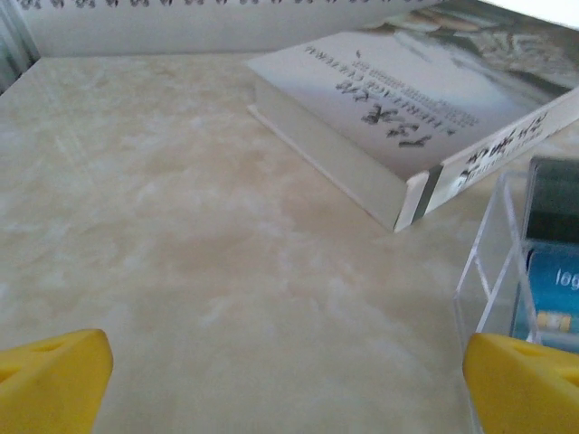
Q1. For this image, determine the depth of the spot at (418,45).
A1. 289 millimetres

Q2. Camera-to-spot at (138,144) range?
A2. 274 millimetres

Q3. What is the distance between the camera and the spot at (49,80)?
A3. 349 millimetres

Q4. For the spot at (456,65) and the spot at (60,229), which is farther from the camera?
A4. The spot at (456,65)

